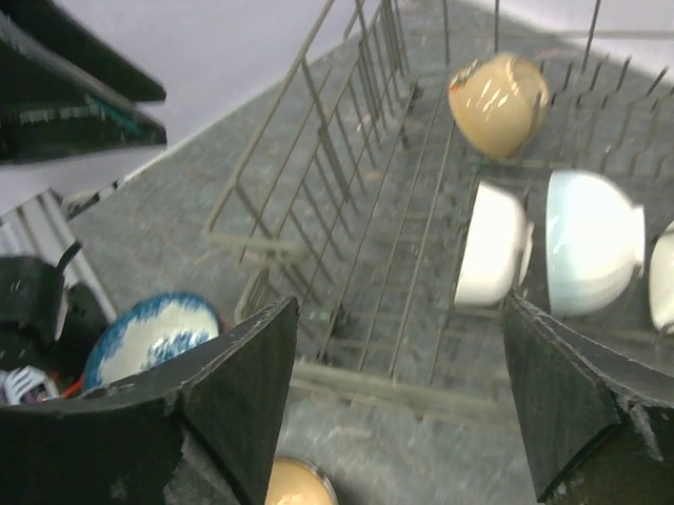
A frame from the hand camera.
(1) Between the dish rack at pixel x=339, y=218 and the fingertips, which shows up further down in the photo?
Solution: the fingertips
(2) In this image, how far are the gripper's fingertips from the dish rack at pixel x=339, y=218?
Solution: roughly 0.414 meters
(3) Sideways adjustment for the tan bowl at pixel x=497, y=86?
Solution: right 0.094 meters
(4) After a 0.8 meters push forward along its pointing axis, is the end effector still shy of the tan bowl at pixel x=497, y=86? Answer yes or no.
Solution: no
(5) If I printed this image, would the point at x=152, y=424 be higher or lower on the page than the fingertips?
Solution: lower
